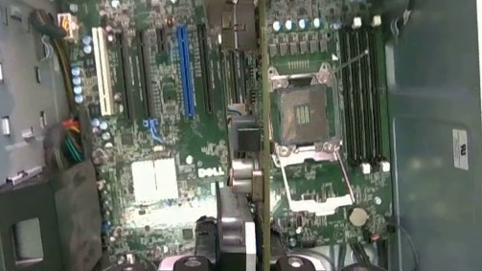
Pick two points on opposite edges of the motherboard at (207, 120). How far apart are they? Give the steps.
Real size ~ 30.7 cm
Endpoints: (93, 142), (385, 87)
Size in pixels = sqrt((385 - 93)**2 + (142 - 87)**2) = 297 px
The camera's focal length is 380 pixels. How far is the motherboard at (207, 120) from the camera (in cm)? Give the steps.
Distance = focal length * real size / size in pixels = 380 * 30.7 / 297 = 39.3 cm
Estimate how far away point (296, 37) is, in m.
0.385
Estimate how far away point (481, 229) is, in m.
0.258
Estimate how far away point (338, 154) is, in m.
0.380
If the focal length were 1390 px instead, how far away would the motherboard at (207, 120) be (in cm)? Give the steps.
Distance = focal length * real size / size in pixels = 1390 * 30.7 / 297 = 143.7 cm
